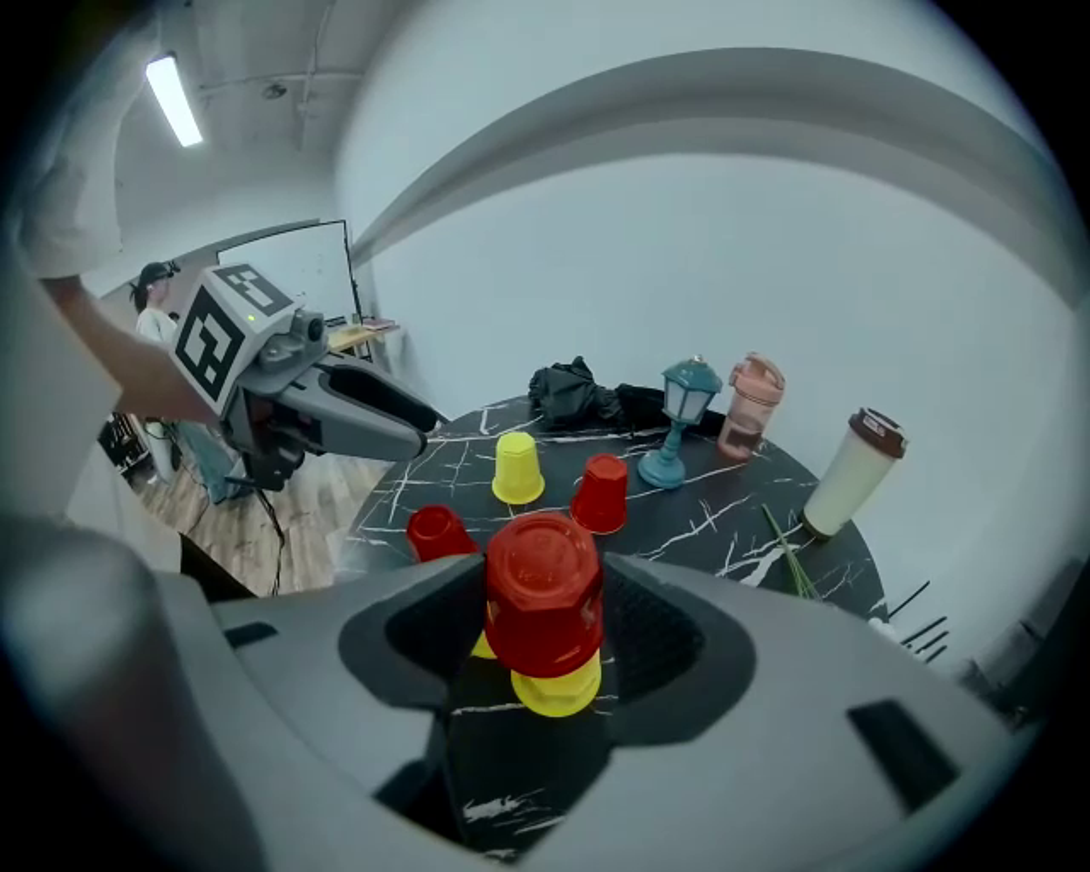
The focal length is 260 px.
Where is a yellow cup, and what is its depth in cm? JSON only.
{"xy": [516, 482], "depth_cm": 32.7}
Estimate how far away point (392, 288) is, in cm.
173.9
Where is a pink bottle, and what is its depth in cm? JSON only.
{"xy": [758, 382], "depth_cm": 35.7}
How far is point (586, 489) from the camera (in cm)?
29.2
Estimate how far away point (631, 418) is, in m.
0.495
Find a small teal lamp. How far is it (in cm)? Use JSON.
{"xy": [694, 382], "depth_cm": 28.0}
